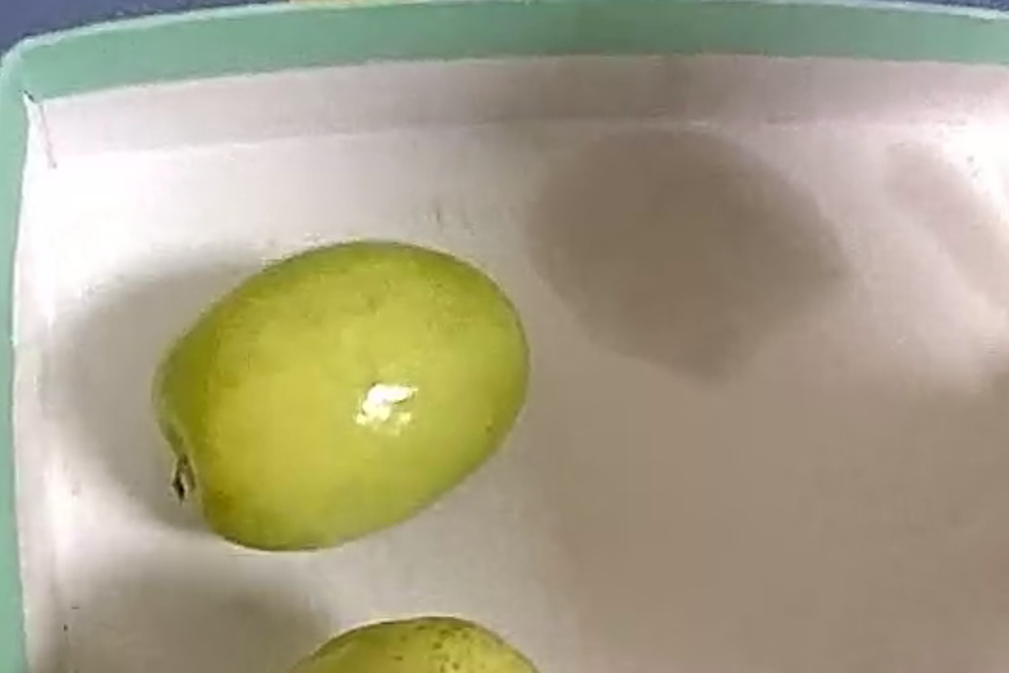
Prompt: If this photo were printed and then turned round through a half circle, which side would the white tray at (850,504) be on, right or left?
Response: Left

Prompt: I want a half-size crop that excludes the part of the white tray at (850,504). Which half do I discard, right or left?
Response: Right

